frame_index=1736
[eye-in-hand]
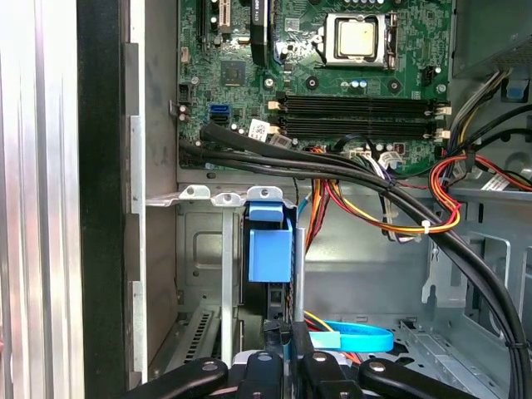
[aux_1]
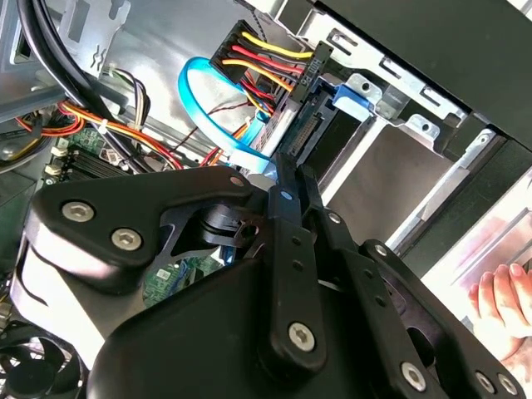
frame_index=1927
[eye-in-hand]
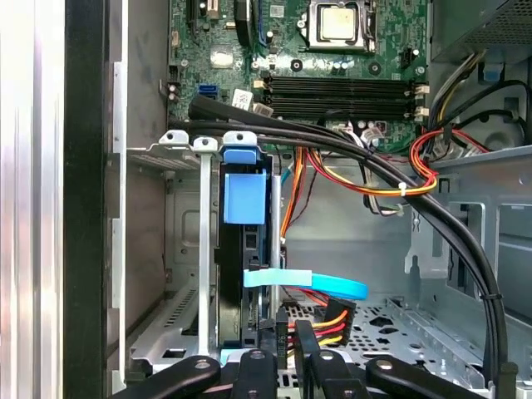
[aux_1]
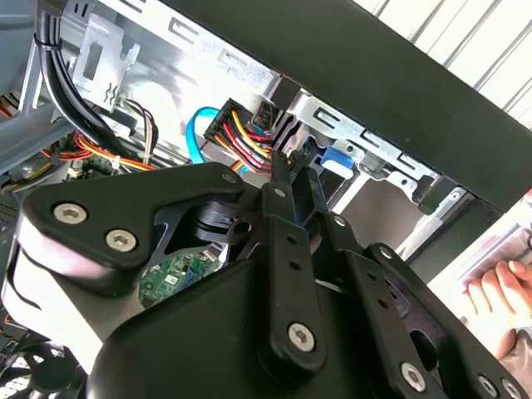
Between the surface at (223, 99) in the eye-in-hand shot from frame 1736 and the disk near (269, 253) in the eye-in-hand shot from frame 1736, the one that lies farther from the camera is the surface at (223, 99) in the eye-in-hand shot from frame 1736.
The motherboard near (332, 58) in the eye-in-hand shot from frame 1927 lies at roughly 12 inches from the camera.
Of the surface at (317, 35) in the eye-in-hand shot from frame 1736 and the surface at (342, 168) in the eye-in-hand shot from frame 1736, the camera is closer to the surface at (342, 168) in the eye-in-hand shot from frame 1736.
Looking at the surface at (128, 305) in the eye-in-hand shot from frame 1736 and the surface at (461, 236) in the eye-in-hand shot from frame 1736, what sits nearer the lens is the surface at (128, 305) in the eye-in-hand shot from frame 1736.
